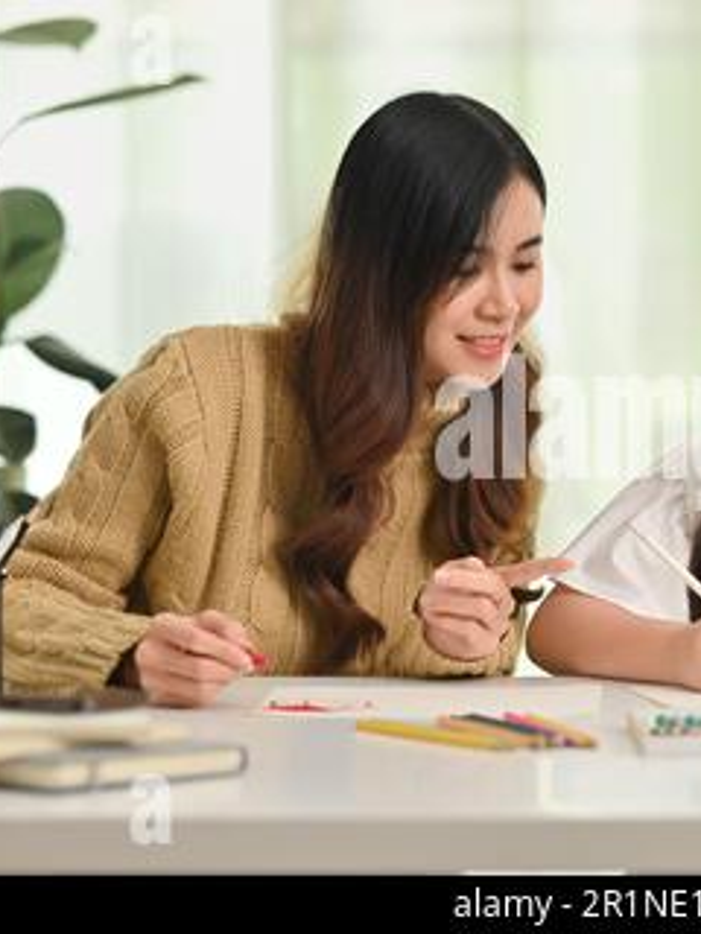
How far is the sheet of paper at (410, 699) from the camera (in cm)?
262.7
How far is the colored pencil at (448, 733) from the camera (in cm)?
239.9
